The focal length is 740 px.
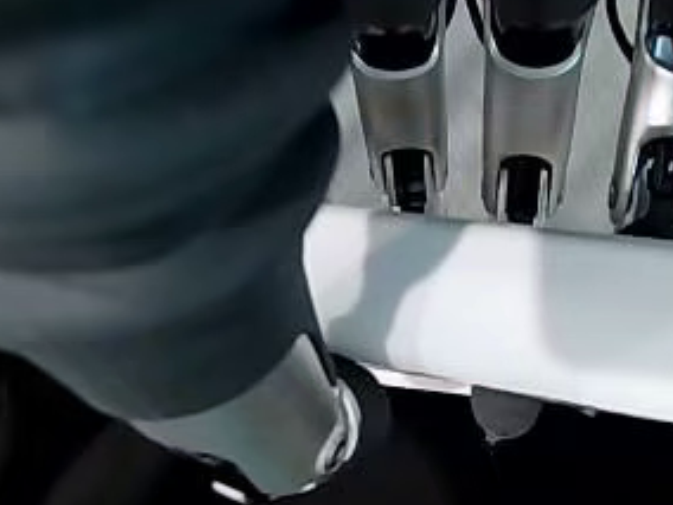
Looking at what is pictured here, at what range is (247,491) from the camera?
103 millimetres

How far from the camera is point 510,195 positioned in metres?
0.144

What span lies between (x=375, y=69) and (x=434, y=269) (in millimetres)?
40

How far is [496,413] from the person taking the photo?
0.106 m

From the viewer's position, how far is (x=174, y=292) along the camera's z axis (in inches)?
2.50

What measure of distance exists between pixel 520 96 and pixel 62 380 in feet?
0.301

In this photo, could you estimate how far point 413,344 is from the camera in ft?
0.309

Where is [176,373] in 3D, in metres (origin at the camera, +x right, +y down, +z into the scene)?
(-0.015, 0.011, 0.072)

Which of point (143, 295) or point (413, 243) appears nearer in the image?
point (143, 295)

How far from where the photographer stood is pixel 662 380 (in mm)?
81

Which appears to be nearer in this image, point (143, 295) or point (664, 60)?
point (143, 295)

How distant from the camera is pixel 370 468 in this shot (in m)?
0.131

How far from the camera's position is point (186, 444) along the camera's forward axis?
0.083 metres

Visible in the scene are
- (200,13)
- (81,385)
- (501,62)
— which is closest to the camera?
(200,13)

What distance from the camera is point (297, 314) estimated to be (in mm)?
79

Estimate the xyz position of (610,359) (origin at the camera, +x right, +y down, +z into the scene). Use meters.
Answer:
(0.031, 0.012, 0.083)

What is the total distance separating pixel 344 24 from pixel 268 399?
3.9 cm

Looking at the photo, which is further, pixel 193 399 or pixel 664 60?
pixel 664 60

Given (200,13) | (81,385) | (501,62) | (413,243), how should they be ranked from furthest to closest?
(501,62)
(413,243)
(81,385)
(200,13)

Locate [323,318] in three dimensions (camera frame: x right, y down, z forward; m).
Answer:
(-0.002, 0.009, 0.100)

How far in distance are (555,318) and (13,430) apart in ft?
0.432

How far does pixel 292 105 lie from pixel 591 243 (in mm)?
46
